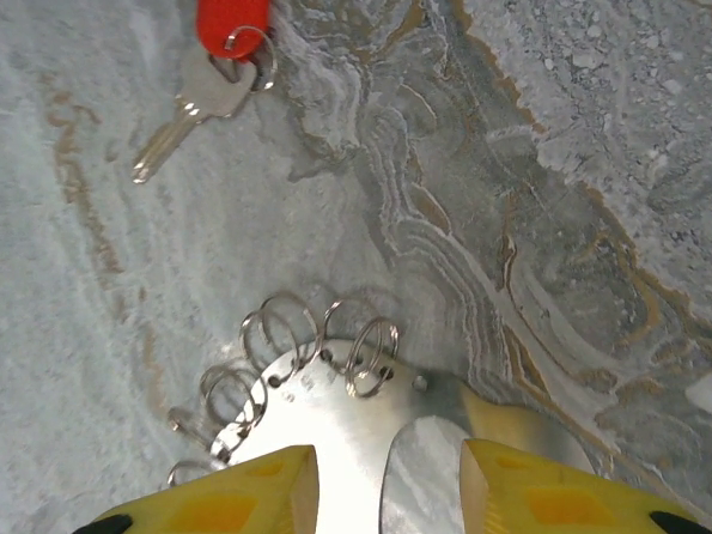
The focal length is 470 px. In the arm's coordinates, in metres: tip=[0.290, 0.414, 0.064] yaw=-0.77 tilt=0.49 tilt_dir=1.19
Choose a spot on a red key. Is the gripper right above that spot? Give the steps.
Red key: pixel (221, 18)
Going straight down, the gripper lands at: (418, 411)
Gap right in the picture ≈ -0.053 m
Gap up in the picture ≈ 0.115 m
Picture right, in the arm's axes = (cos(yaw), sin(yaw)) = (cos(-0.77), sin(-0.77)) = (0.718, -0.696)
Picture up, in the arm's axes = (-sin(yaw), cos(yaw)) = (0.696, 0.718)
Move = gap right · picture right + gap up · picture up = -0.053 · (0.718, -0.696) + 0.115 · (0.696, 0.718) = (0.042, 0.119) m
New position = tip + move = (0.290, 0.414) + (0.042, 0.119) = (0.332, 0.533) m
Length of the move = √(0.042² + 0.119²) = 0.126 m
Lined up (within 0.02 m)? 0.126 ≥ 0.02, so no
